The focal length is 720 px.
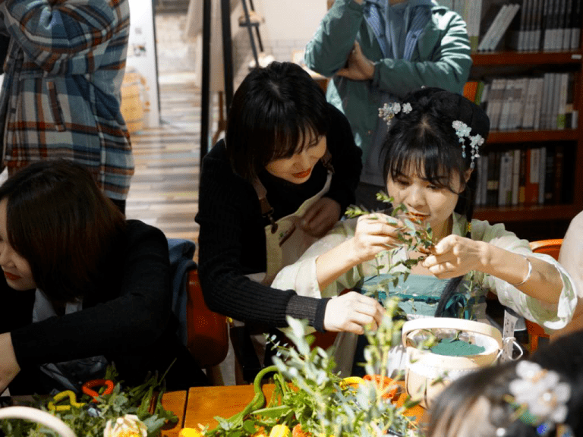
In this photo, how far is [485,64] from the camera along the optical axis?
3618 mm

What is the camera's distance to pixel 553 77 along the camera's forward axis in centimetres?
370

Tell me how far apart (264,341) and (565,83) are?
259 cm

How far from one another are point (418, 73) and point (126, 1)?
0.93 m

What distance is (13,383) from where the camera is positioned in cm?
172

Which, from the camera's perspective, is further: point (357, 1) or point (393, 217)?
point (357, 1)

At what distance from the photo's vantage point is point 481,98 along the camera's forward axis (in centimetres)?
366

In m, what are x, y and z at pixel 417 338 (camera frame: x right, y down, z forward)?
(0.22, 0.22, 1.30)

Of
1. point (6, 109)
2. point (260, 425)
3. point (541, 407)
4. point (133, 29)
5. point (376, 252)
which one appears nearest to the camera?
point (541, 407)

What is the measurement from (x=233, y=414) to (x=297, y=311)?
0.29 meters

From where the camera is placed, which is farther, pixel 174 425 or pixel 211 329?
pixel 211 329

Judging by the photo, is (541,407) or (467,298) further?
(467,298)

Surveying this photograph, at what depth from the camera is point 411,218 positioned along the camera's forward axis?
159cm

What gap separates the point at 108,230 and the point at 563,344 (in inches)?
48.2

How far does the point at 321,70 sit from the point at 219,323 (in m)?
0.98

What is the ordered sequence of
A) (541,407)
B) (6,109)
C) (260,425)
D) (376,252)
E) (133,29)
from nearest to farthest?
1. (541,407)
2. (260,425)
3. (376,252)
4. (6,109)
5. (133,29)

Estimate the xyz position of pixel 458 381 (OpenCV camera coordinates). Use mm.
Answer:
(137, 133, 597)

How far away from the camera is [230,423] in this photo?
119 centimetres

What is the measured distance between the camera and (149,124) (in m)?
6.92

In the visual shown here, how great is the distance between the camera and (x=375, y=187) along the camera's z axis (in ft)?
7.93

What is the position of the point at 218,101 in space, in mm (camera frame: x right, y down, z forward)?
(-541, -865, 5338)

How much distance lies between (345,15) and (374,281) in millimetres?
910

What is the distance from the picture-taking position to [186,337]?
5.69 feet
